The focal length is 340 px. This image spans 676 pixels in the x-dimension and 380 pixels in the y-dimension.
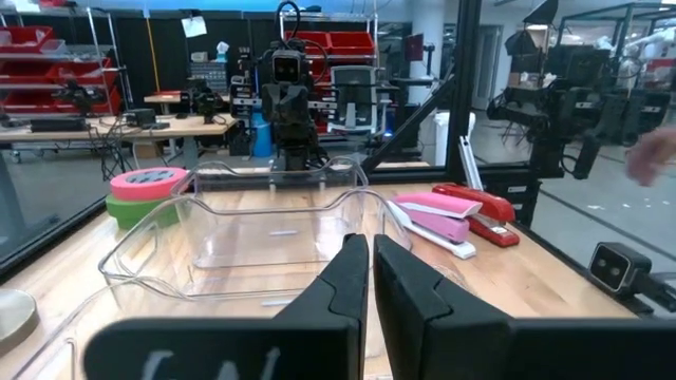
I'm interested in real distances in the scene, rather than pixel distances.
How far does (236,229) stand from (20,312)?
0.272 m

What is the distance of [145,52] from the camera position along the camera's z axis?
465.8 centimetres

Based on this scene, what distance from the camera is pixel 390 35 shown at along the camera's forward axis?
4.477 metres

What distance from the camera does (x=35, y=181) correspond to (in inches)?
143.17

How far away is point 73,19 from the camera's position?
449.2 centimetres

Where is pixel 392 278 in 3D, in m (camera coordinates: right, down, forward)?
(0.012, 0.020, 0.079)

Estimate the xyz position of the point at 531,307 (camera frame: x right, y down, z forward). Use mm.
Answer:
(212, 127, 377)

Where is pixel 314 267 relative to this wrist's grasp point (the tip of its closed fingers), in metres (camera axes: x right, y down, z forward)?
(-0.045, 0.079, 0.344)

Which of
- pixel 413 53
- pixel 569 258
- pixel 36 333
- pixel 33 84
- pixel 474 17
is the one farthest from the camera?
pixel 33 84

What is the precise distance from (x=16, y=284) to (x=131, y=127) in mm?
1915

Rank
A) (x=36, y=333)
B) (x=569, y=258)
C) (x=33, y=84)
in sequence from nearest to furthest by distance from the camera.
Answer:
(x=36, y=333), (x=569, y=258), (x=33, y=84)

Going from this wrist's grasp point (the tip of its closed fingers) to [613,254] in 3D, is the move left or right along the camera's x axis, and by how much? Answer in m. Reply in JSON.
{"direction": "right", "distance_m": 0.302}

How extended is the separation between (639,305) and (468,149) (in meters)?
0.444

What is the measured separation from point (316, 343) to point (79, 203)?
12.773 feet

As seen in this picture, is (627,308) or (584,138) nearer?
(627,308)

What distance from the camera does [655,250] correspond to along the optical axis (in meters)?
2.265

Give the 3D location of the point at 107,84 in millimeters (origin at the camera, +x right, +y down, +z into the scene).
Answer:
(-3090, -1435, 4473)

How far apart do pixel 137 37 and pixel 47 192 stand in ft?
8.141

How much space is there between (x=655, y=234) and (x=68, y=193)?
504.2 centimetres

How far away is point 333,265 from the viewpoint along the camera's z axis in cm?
8.2

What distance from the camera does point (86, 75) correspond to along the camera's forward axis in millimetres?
4442

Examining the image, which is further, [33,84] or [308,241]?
[33,84]

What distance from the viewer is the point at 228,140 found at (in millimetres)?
2223

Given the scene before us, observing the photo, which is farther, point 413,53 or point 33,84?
point 33,84

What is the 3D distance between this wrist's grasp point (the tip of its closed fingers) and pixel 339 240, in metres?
0.419

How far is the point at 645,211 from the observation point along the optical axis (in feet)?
9.338

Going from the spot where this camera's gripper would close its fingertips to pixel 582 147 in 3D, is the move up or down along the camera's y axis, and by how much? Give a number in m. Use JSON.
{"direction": "up", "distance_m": 0.116}
